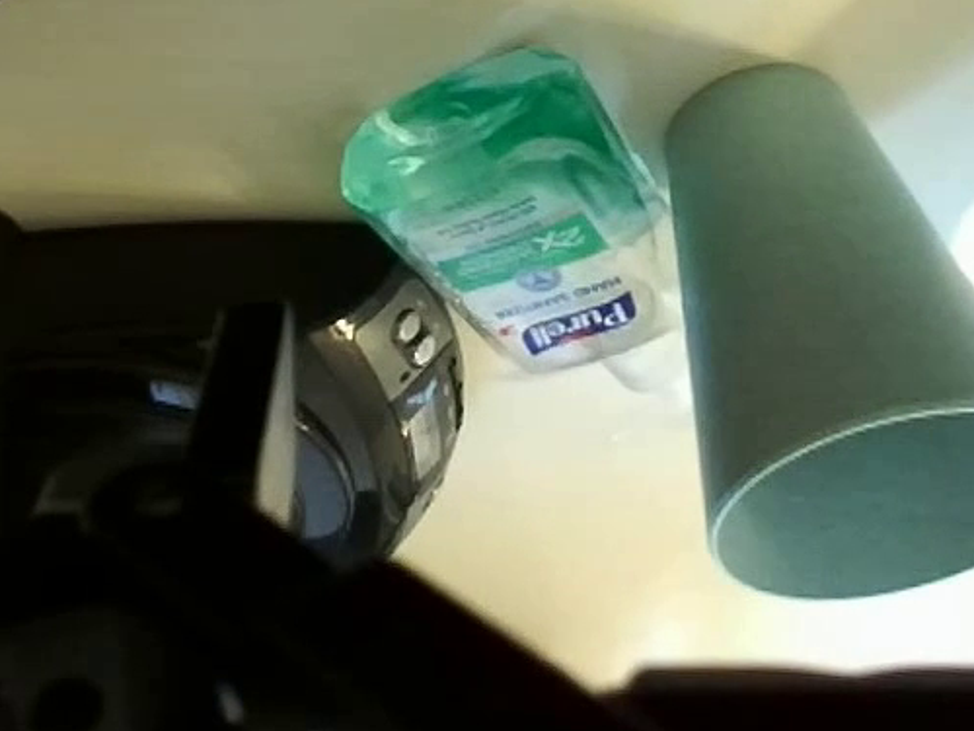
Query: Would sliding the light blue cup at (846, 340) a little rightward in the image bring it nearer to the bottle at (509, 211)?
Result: No.
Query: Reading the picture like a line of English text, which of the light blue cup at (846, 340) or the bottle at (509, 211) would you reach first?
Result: The bottle.
